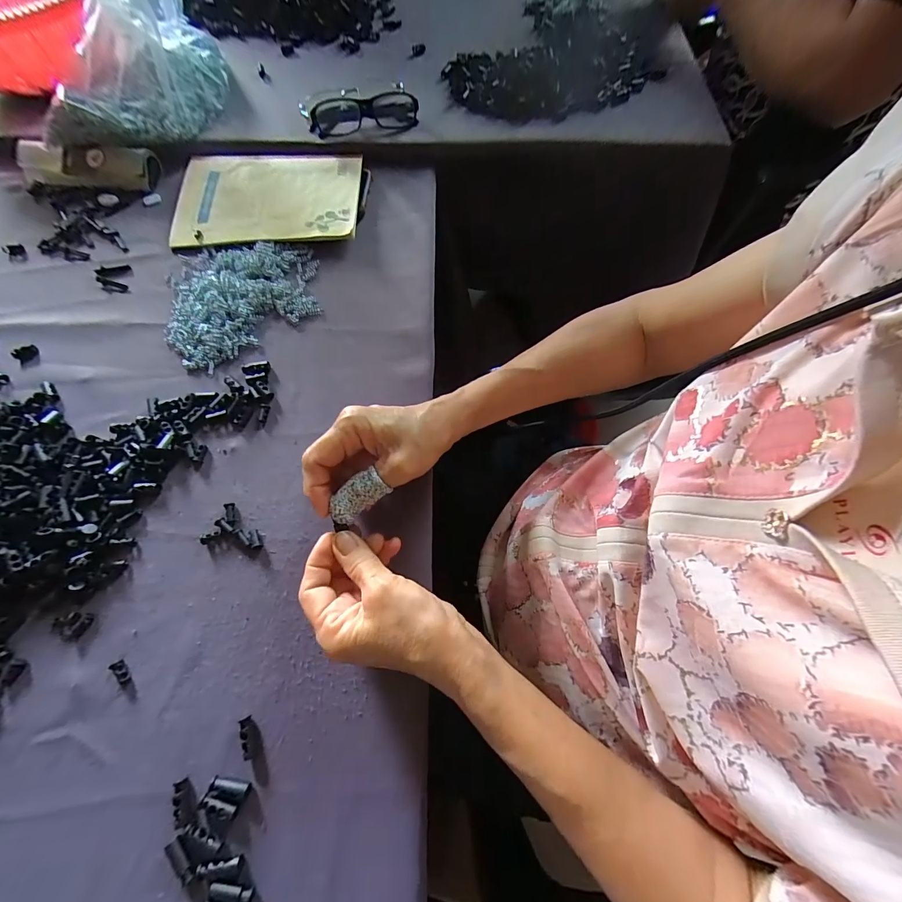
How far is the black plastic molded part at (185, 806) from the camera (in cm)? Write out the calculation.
Edges: (182, 778), (187, 826)
Physical size ≈ 3.0 cm
Size in pixels = sqrt((187 - 182)^2 + (826 - 778)^2) = 48 px
Focal length ≈ 380 px
Depth = focal length * physical size / size in pixels = 380 * 3.0 / 48 = 23.8 cm
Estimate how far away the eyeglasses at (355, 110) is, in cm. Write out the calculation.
Edges: (308, 118), (419, 107)
Physical size ≈ 13.9 cm
Size in pixels = sqrt((419 - 308)^2 + (118 - 107)^2) = 112 px
Depth = focal length * physical size / size in pixels = 380 * 13.9 / 112 = 47.2 cm
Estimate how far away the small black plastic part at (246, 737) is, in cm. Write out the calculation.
Edges: (246, 715), (250, 760)
Physical size ≈ 3.0 cm
Size in pixels = sqrt((250 - 246)^2 + (760 - 715)^2) = 45 px
Depth = focal length * physical size / size in pixels = 380 * 3.0 / 45 = 25.3 cm
